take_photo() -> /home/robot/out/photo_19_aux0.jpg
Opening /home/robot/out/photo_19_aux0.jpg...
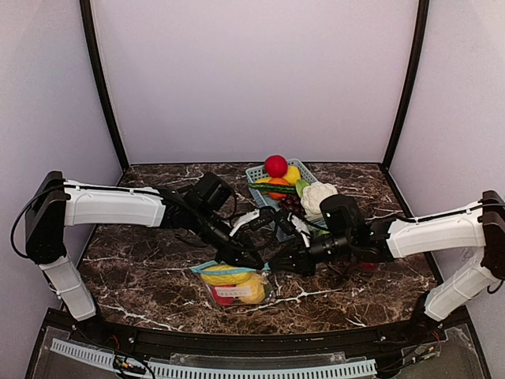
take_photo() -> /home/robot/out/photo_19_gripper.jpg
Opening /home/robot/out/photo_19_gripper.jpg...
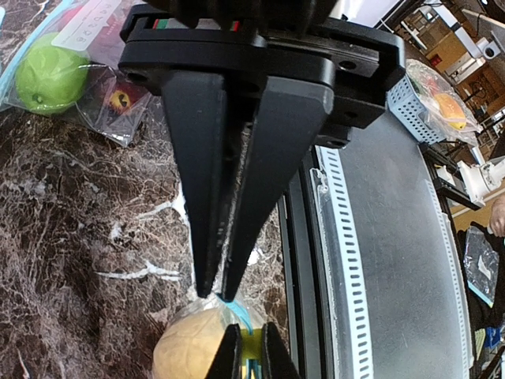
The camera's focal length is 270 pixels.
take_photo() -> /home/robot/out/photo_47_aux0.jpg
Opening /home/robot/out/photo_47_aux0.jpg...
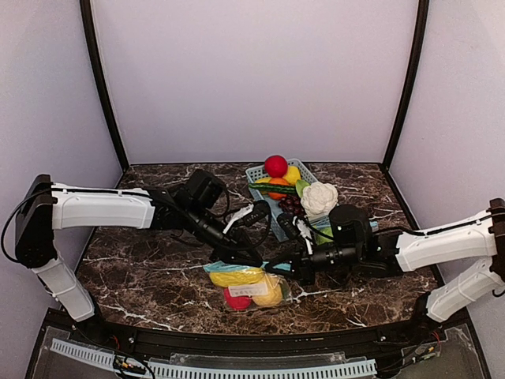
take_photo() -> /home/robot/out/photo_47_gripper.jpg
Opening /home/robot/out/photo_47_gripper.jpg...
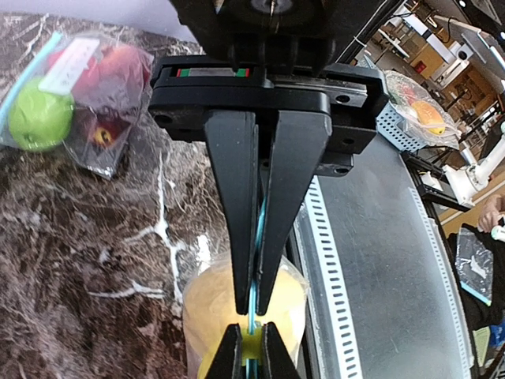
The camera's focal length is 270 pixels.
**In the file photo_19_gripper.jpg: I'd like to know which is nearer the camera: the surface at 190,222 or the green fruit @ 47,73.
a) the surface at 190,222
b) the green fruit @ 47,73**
a

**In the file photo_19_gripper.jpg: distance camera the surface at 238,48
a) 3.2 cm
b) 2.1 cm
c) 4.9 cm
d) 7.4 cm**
d

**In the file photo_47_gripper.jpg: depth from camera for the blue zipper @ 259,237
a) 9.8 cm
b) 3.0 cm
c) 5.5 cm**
a

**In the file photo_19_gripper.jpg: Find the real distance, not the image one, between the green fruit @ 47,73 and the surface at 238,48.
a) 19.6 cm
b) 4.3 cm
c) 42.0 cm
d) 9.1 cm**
a

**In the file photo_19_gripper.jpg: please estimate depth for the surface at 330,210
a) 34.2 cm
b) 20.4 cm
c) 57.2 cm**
a

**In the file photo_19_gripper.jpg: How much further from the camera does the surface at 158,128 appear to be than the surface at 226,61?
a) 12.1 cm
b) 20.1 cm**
b

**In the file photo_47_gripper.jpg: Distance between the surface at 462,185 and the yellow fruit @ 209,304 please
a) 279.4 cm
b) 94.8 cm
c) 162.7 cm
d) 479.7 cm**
b

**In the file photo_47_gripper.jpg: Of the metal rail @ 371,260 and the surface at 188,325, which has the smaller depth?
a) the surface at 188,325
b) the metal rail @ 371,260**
a

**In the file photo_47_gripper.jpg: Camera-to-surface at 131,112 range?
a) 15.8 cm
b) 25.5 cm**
b

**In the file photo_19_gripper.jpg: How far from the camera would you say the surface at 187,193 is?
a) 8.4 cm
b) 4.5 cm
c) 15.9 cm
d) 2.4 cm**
a

